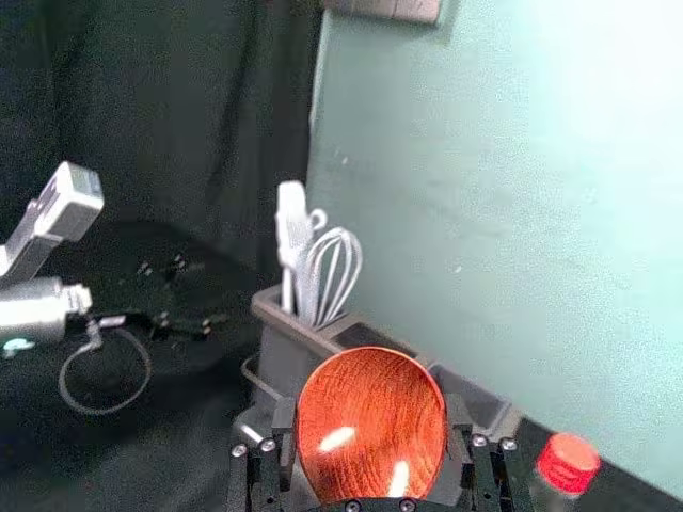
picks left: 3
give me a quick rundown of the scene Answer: A gripper at the bottom of the frame is at a reddish-brown wood-grain round object, with a grey compartment holder behind it containing light-coloured utensils. A bottle with a red cap is at lower right, and part of a silver and grey robotic device with a looped cable is on the left. The backdrop is black fabric on the left and a pale green wall on the right.
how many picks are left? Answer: 3 picks
At what distance from the camera does point <250, 415> appear? [cm] Answer: 43.8cm
What depth does the camera see the point near <367, 404> at? [cm] Answer: 16.8cm
Camera distance of point <231, 174>? [cm] Answer: 91.7cm
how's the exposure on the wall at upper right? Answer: very bright, close to washed out
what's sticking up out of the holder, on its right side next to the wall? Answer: a whisk
